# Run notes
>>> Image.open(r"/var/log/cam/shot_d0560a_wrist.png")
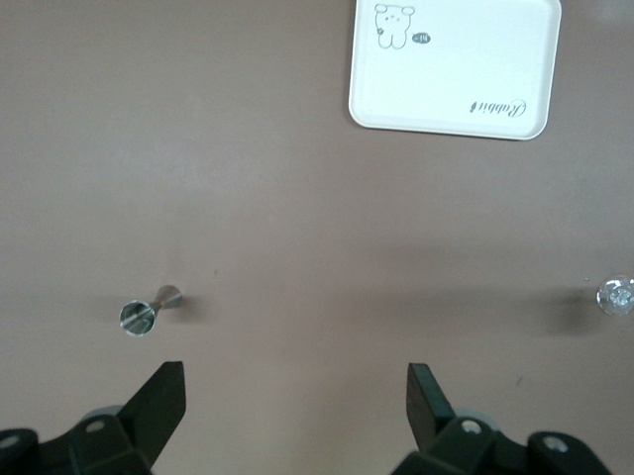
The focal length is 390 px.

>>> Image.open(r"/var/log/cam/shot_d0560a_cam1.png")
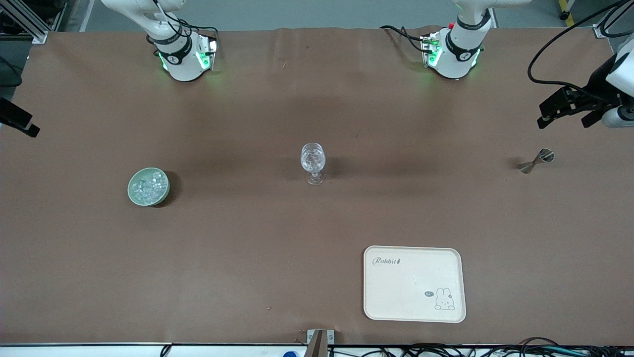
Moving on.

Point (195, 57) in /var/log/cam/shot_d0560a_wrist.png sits 579 mm from the camera.
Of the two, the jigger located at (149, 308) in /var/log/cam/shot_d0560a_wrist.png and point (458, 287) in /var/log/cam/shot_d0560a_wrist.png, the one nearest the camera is the jigger located at (149, 308) in /var/log/cam/shot_d0560a_wrist.png.
